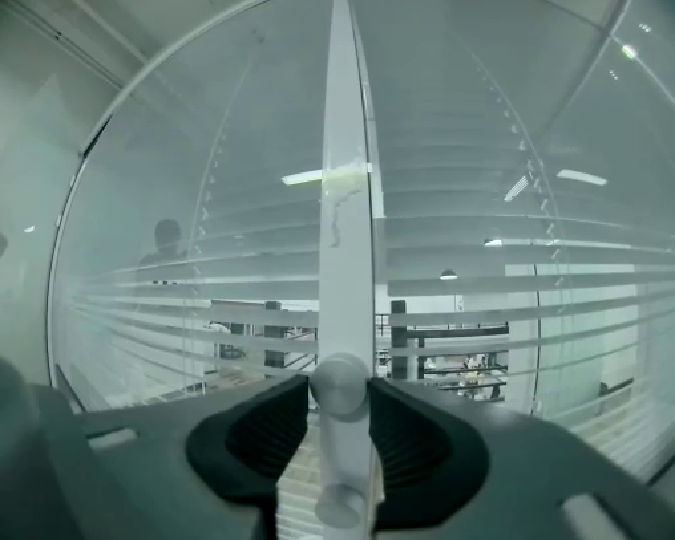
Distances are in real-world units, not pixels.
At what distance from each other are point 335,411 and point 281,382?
40mm

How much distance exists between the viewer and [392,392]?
8.7 cm

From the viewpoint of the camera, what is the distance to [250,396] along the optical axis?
0.240 ft

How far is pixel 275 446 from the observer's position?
0.070 metres

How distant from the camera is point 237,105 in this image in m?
0.209

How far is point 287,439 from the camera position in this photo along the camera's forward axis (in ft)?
0.261

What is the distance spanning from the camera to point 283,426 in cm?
7.9

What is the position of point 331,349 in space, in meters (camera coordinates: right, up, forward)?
(-0.004, -0.047, 0.113)

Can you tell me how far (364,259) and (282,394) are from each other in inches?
3.30

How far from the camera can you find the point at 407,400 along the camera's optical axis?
75 mm

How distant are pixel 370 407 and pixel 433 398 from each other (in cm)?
4.2

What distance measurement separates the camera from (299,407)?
0.094m

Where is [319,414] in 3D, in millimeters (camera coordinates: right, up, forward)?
(-11, -87, 103)

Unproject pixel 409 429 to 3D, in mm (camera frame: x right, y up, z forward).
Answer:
(29, -65, 65)

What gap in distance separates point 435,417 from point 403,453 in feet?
0.093

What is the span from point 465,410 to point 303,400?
8.1 cm

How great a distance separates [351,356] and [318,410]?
1.56 inches

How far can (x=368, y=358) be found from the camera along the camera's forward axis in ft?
0.360
